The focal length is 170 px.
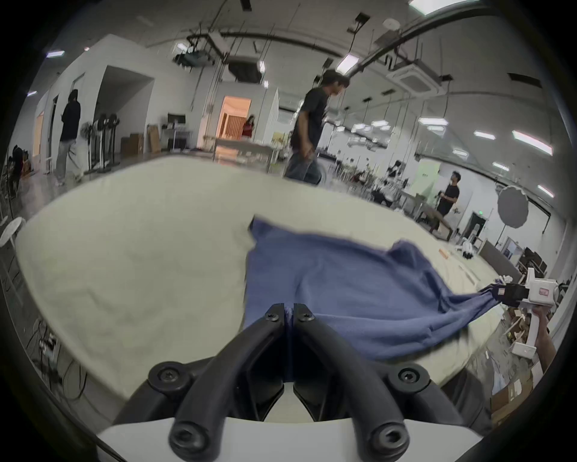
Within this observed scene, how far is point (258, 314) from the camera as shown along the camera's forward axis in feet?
0.688

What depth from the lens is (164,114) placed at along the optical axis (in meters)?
3.616

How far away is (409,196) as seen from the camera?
4435mm

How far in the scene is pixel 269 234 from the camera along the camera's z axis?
1.257 ft

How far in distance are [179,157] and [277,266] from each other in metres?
1.119

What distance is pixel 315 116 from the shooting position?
1331 mm

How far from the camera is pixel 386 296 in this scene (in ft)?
1.034

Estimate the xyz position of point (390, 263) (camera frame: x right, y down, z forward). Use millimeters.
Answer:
(286, 92, 422)

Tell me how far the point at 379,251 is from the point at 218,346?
0.452 m

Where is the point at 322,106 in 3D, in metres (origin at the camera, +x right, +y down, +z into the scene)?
(0.307, -1.151, 1.280)

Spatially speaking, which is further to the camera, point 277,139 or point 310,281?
point 277,139

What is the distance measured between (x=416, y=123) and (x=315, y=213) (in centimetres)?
854.2

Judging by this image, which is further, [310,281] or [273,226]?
[273,226]

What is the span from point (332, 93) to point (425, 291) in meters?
1.797

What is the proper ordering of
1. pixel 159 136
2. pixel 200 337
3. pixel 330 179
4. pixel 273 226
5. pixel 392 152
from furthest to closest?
pixel 392 152, pixel 159 136, pixel 330 179, pixel 273 226, pixel 200 337

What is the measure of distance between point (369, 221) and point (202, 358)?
82.6 cm

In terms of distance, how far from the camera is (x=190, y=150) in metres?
4.911

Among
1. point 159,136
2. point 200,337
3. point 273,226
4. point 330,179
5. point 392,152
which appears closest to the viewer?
point 200,337

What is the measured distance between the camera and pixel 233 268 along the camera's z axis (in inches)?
11.17

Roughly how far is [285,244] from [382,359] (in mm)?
289

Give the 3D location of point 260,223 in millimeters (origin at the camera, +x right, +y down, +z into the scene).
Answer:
(-67, -17, 401)

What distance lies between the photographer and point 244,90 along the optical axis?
5.103m

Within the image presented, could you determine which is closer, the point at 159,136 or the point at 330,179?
the point at 330,179
